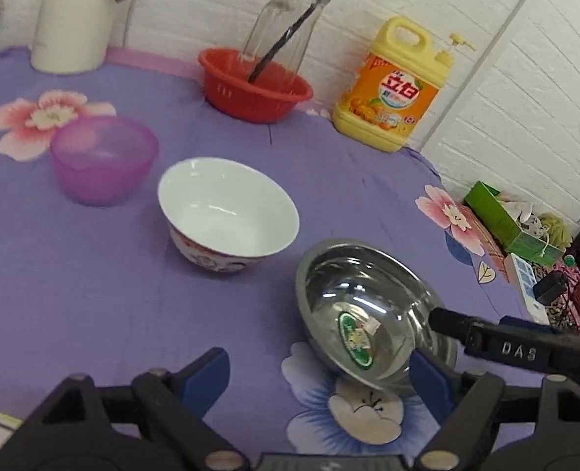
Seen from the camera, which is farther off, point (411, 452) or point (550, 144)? Point (550, 144)
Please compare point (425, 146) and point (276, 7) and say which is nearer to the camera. Point (276, 7)
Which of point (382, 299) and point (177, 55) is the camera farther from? Point (177, 55)
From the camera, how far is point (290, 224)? 11.5 in
